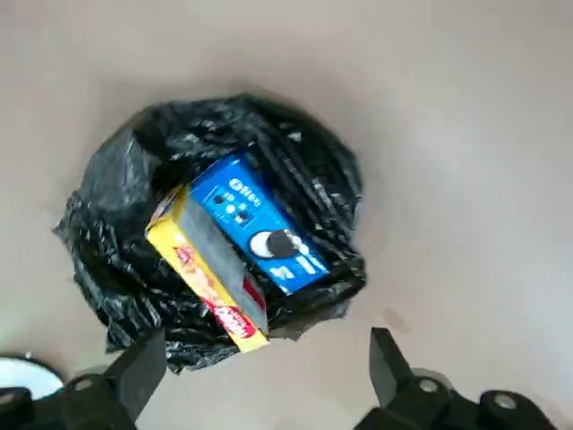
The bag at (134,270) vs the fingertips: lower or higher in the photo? higher
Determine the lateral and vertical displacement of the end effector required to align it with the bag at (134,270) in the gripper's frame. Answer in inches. 7.9 inches left, 2.1 inches down
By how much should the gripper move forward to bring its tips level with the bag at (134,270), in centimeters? 29.4 centimeters
